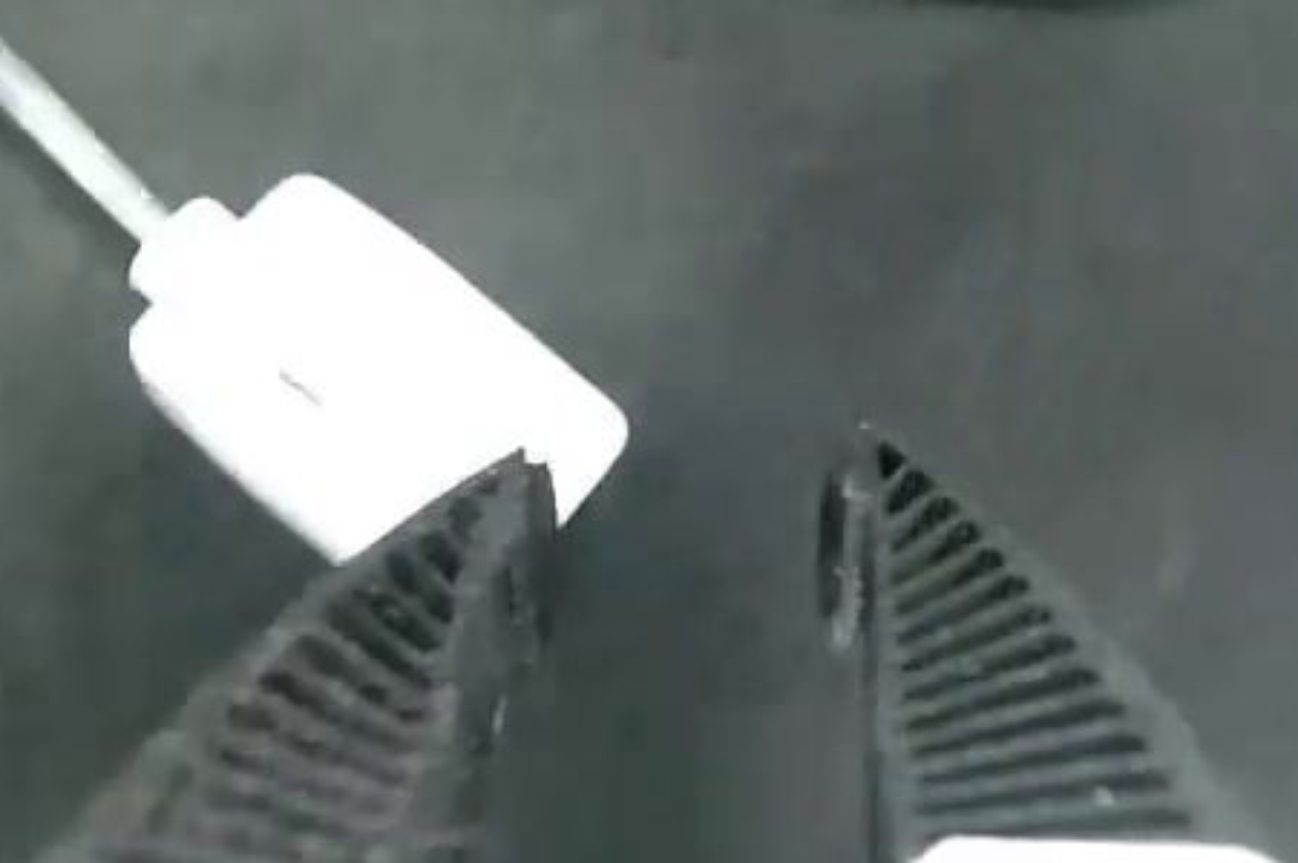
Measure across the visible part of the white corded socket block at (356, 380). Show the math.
Physical size ~ 3.4 cm
Edge pixels: (259, 497), (451, 267)
Apparent size = sqrt((451 - 259)**2 + (497 - 267)**2) = 300 px
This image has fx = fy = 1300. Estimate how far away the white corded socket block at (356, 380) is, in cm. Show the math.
Depth = focal length * physical size / apparent size = 1300 * 3.4 / 300 = 14.7 cm
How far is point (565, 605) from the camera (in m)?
0.16
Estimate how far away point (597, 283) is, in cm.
17.4
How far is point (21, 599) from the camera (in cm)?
14.3
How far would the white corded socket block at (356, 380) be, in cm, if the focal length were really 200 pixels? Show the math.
Depth = focal length * physical size / apparent size = 200 * 3.4 / 300 = 2.3 cm
